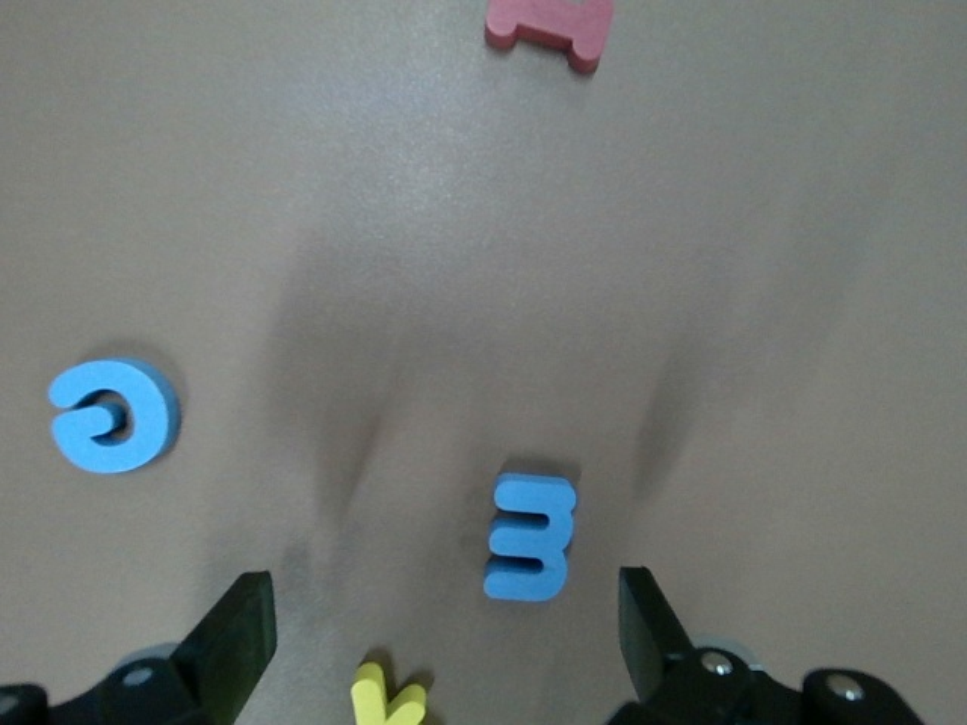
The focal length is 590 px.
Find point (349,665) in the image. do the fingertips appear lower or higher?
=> higher
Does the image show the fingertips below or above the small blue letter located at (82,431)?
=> below
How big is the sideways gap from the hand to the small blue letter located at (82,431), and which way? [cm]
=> left 10.0
